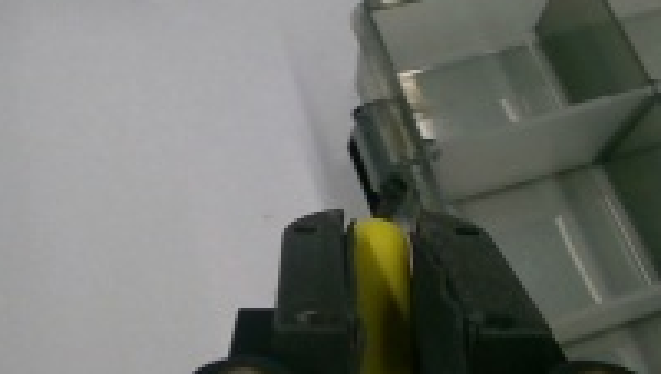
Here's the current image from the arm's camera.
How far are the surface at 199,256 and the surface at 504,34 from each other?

approximately 117 millimetres

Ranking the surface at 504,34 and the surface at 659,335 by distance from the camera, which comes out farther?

the surface at 504,34

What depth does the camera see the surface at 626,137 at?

approximately 203 millimetres

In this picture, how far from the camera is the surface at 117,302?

approximately 199 millimetres

